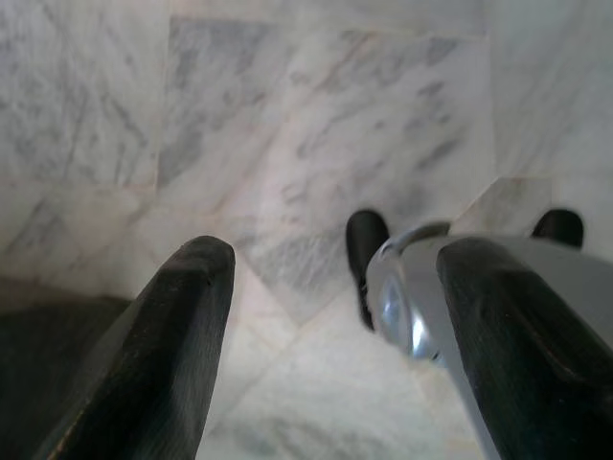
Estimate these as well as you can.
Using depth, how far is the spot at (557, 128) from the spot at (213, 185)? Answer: The estimated distance from the spot at (213, 185) to the spot at (557, 128) is 550 mm.
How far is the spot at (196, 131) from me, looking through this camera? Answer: The distance between the lens and the spot at (196, 131) is 633 mm.
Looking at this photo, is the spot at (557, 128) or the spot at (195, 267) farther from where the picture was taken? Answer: Of the spot at (557, 128) and the spot at (195, 267), the one farther from the camera is the spot at (557, 128).
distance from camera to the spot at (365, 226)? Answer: The camera depth at the spot at (365, 226) is 608 mm.
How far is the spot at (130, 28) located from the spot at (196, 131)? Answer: The Euclidean distance from the spot at (130, 28) to the spot at (196, 131) measures 203 mm.
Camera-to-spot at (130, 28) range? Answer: The depth of the spot at (130, 28) is 631 mm.
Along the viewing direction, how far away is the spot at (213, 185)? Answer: From where the picture was taken, the spot at (213, 185) is about 638 mm away.
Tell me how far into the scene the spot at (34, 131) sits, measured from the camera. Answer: The picture puts the spot at (34, 131) at a depth of 659 mm.
